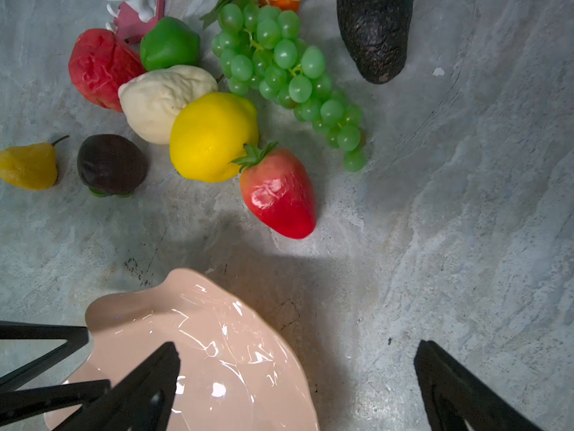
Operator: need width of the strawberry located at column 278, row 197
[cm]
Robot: 5.6 cm
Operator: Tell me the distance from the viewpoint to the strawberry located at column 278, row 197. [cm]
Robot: 19.2 cm
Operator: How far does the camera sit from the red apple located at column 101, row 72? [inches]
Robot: 9.9 in
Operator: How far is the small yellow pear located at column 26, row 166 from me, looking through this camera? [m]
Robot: 0.303 m
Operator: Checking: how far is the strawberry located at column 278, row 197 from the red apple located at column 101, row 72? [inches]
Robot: 9.1 in
